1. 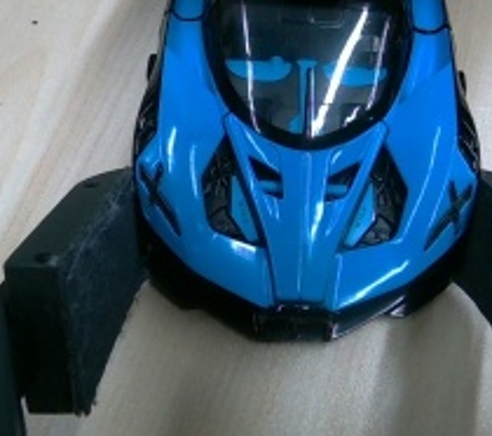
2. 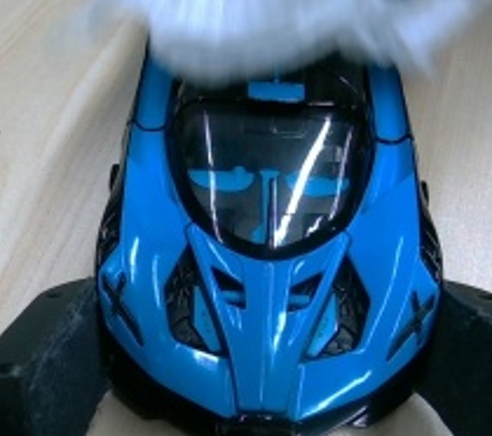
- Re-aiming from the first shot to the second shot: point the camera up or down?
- Up
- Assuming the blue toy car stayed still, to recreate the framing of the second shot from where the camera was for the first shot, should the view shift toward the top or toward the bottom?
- Toward the top
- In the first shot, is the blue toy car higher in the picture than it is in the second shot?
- Yes
